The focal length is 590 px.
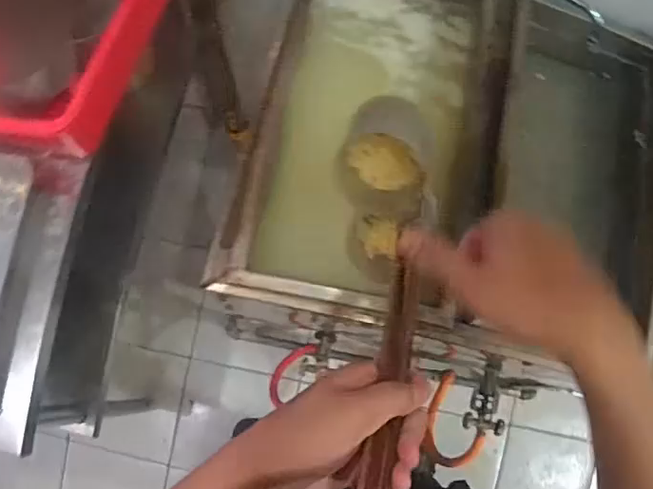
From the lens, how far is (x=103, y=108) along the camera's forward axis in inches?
28.90

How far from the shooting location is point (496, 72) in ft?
2.76

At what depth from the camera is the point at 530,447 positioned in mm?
1489

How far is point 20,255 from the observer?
2.333 feet

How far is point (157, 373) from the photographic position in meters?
1.51

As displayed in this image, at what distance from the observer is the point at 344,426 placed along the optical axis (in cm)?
35.8

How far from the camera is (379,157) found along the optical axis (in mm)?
664

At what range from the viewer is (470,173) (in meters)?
0.80
